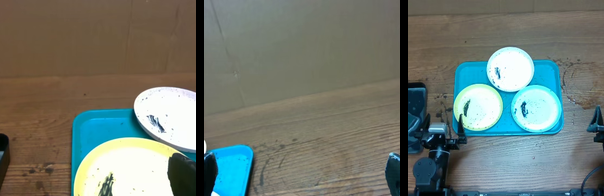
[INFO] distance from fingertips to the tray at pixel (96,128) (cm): 28
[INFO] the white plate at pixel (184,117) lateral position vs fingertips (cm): 22 to the right
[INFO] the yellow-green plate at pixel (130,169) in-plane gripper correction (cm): 8 to the right, 15 down
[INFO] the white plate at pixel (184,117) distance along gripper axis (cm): 25
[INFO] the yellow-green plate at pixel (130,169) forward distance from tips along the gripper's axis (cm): 13
